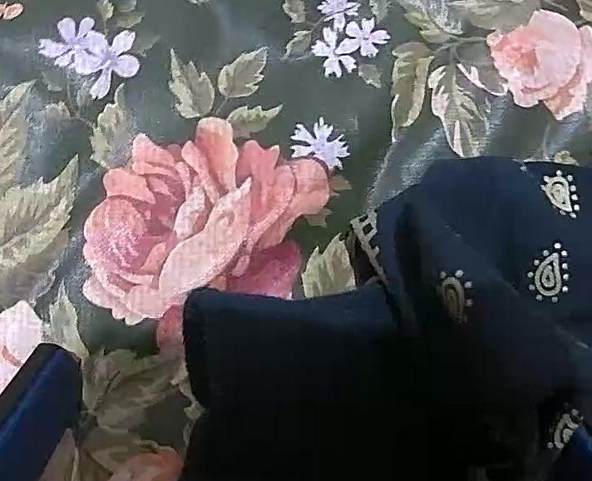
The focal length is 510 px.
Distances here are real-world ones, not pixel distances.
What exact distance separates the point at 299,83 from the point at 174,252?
57 mm

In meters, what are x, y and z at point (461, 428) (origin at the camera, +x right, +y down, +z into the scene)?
(0.033, 0.039, 0.095)

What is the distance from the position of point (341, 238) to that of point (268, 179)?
2.4 cm

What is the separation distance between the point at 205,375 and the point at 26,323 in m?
0.045

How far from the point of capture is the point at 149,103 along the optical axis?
0.130m

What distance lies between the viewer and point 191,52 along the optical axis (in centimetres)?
13.5

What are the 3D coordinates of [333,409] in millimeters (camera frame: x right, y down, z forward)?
(8, 35, 102)

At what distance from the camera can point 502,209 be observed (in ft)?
0.353

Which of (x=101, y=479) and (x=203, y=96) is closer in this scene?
(x=101, y=479)

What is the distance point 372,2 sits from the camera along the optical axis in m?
0.135

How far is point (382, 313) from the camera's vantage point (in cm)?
10.9

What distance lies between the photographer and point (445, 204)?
0.361ft

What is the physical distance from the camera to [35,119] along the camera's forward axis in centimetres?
12.0

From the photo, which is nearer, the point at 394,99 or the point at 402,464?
the point at 402,464

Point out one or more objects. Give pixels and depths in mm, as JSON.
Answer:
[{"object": "floral bed", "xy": [208, 19], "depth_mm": 138}]

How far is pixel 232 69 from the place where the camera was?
0.446 feet

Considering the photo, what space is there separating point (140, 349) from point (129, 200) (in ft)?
0.120

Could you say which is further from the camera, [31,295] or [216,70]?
[216,70]
